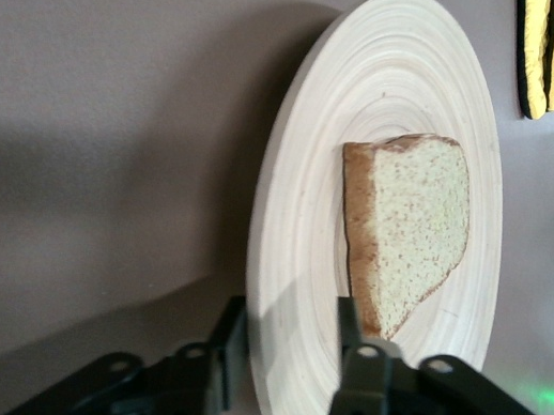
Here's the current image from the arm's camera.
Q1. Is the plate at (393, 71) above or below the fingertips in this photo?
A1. Above.

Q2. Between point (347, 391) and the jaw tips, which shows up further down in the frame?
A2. Point (347, 391).

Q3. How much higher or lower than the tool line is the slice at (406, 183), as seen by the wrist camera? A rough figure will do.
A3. Up 5 cm.

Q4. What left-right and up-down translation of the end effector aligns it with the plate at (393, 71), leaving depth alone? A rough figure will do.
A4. Right 6 cm, up 12 cm.

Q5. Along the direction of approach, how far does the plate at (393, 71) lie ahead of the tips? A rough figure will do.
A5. 10 cm.

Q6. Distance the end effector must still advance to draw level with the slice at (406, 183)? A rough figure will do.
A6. 10 cm.

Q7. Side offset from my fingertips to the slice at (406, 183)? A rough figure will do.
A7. Right 6 cm.

